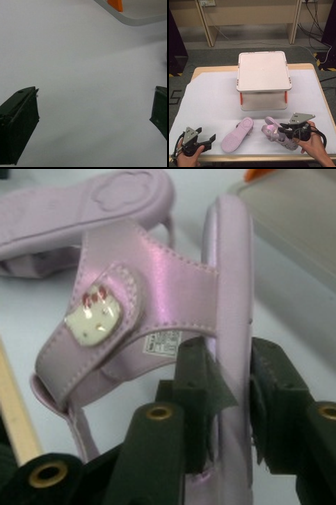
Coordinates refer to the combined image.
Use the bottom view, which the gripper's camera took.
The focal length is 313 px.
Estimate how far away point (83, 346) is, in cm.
9.9
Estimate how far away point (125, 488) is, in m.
0.050
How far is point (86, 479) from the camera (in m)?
0.061
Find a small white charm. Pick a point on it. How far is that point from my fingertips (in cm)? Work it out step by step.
Where the fingertips would meet: pixel (222, 365), depth ≈ 11.2 cm
Small white charm: pixel (91, 320), depth ≈ 9.7 cm
Forward = object depth − fingertip depth = 9.7 − 11.2 = -1.5 cm
Right of the fingertips ≈ -4.2 cm
Down from the fingertips ≈ -1.5 cm
Distance = √(forward² + right² + down²) = √((-1.5)² + (-4.2)² + (-1.5)²) = 4.7 cm
